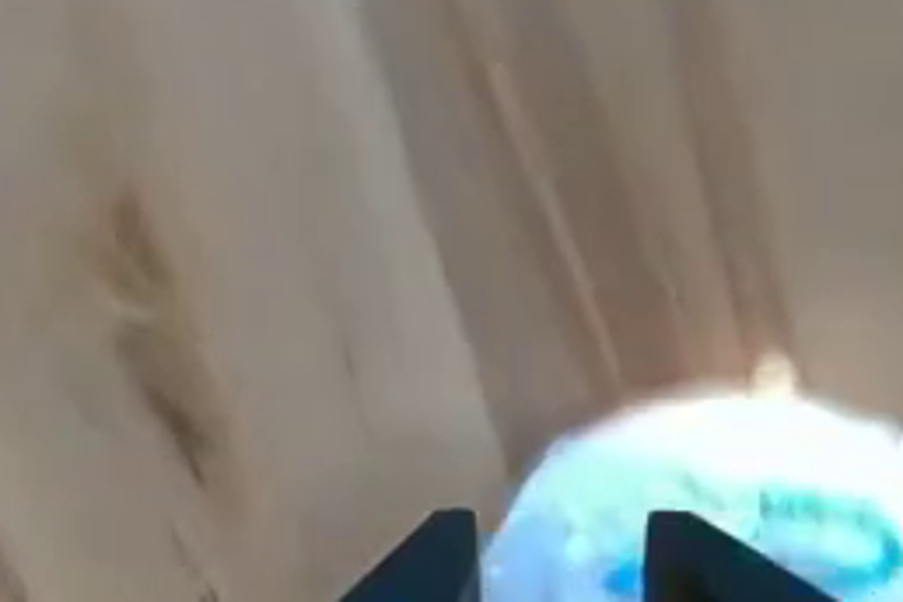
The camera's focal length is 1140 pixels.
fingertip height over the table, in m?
about 0.086 metres
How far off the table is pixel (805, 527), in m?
about 0.029 metres
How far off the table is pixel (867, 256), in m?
about 0.000 metres
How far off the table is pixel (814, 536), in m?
about 0.029 metres
